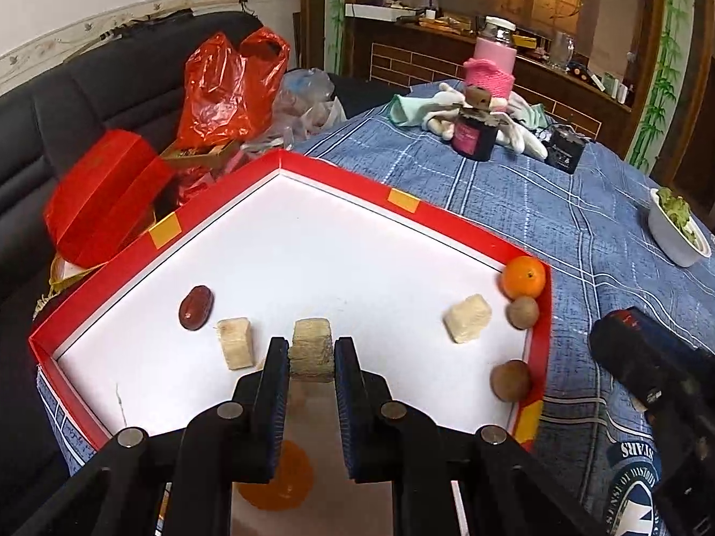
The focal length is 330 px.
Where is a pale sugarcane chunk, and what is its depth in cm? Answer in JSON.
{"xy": [311, 354], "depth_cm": 11.3}
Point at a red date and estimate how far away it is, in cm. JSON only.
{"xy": [196, 307], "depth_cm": 18.2}
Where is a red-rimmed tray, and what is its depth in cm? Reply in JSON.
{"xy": [434, 215], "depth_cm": 24.8}
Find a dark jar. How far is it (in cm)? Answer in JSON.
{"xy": [475, 134], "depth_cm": 34.6}
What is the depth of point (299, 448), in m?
0.124
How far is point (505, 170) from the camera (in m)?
0.349
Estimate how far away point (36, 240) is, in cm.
66.5
